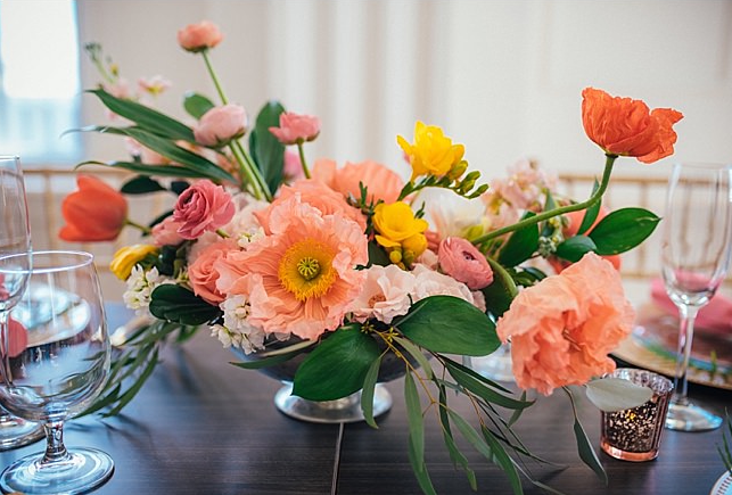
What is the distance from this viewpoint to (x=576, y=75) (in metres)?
2.35

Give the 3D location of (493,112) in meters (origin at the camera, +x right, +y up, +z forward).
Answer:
(0.38, 0.41, 2.18)

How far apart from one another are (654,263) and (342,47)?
1.26 meters

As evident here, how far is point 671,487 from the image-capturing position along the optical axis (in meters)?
0.69

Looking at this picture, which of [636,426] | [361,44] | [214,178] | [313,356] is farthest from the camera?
[361,44]

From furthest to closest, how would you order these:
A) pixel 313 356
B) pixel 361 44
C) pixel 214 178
pixel 361 44
pixel 214 178
pixel 313 356

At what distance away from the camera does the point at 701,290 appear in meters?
0.86

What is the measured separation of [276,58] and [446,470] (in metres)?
1.68

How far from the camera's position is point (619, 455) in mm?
742

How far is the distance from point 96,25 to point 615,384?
2141mm

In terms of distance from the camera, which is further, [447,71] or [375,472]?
[447,71]

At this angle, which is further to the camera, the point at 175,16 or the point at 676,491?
the point at 175,16

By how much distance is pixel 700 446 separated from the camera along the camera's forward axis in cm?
78

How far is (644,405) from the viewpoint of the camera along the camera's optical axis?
0.73 metres

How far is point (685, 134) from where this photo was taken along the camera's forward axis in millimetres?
2354

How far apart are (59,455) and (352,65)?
1643 millimetres

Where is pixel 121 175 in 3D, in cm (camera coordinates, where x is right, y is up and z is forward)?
(-65, 19, 194)

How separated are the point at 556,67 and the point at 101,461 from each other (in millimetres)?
2018

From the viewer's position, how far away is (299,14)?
6.96 ft

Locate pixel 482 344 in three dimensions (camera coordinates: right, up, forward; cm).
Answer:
(10, -8, 60)

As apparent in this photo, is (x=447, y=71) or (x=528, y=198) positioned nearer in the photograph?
(x=528, y=198)

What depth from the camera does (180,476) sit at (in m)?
0.69

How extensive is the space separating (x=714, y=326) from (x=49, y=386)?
2.92ft
